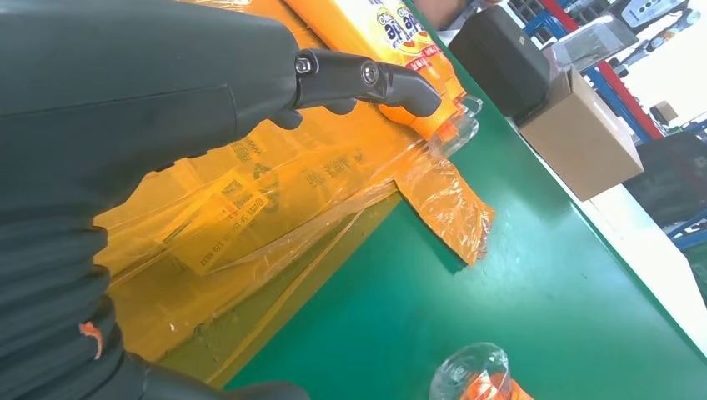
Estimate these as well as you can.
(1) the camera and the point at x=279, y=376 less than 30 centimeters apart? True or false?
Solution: True
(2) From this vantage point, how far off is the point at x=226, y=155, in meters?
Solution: ~0.26 meters
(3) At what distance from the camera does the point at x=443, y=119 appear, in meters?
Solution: ~0.39 meters
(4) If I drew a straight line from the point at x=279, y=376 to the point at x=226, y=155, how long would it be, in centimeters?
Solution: ~15 centimeters
